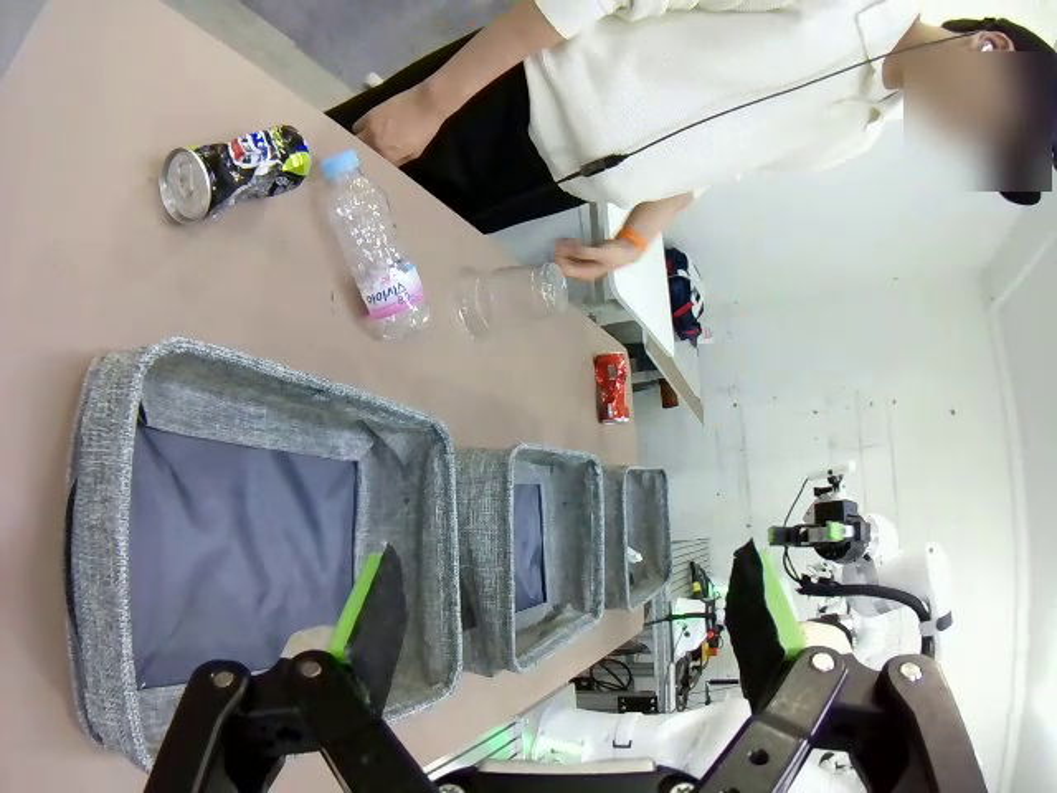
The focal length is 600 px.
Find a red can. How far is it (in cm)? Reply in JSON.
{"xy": [610, 385], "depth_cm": 105.6}
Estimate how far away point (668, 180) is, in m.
0.779
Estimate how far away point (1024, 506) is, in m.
2.601
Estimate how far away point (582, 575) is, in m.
0.778
